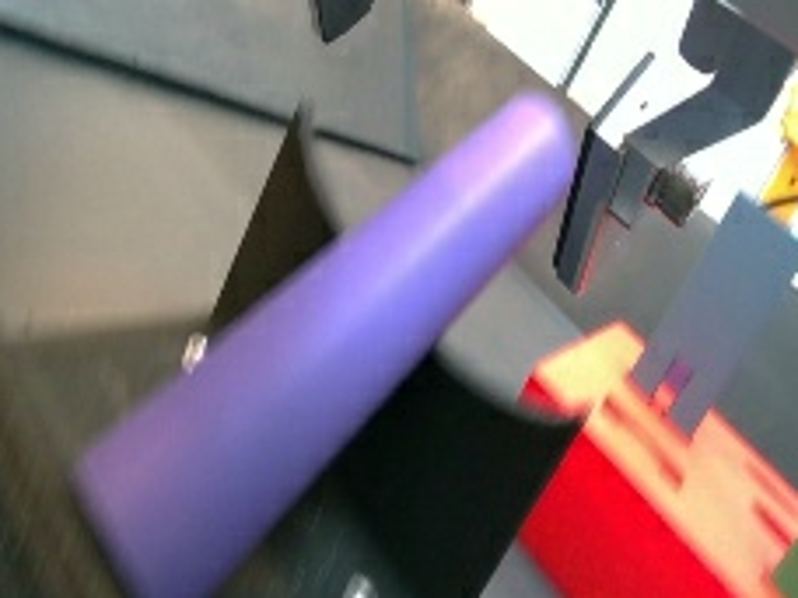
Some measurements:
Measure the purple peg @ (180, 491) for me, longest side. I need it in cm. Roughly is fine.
About 15 cm.
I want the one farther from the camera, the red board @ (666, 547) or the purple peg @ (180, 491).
The red board is the farther one.
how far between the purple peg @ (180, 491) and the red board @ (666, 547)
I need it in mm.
Just about 180 mm.
